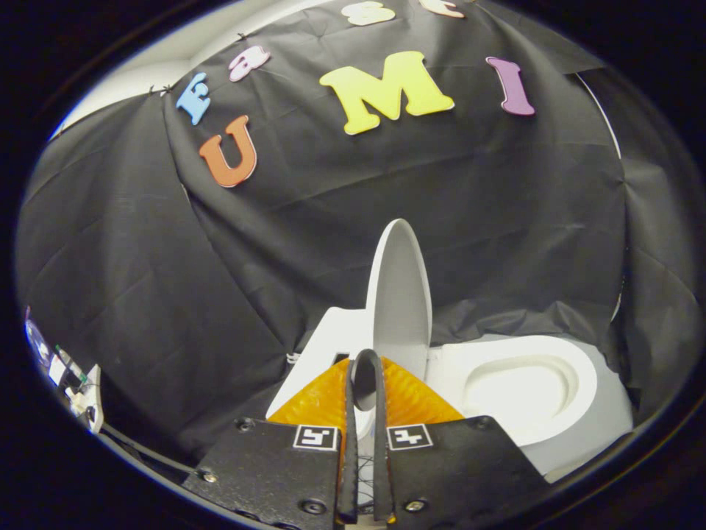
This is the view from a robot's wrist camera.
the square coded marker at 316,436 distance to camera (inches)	2.4
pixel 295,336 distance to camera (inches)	55.0
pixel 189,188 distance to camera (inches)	33.1
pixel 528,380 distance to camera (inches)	16.2
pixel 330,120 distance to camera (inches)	27.7
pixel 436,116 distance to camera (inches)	24.5
